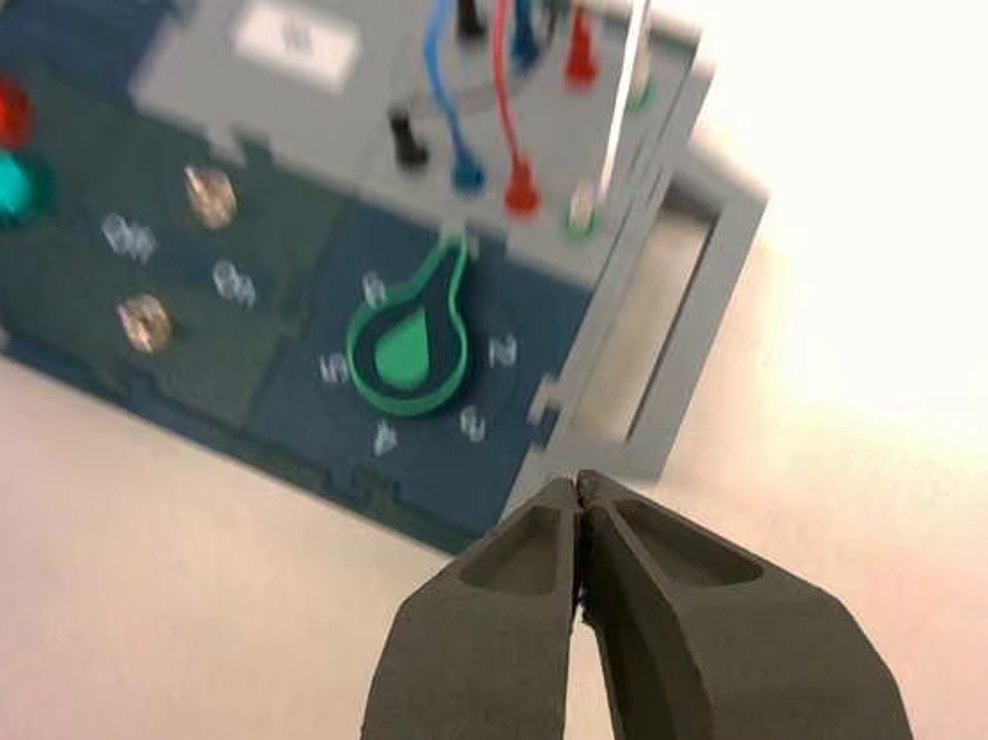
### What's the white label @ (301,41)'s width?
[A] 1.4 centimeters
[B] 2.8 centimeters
[B] 2.8 centimeters

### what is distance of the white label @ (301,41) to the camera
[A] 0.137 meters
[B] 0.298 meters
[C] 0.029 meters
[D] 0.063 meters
[B] 0.298 meters

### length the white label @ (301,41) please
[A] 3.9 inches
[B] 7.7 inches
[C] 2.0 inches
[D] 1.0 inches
[C] 2.0 inches

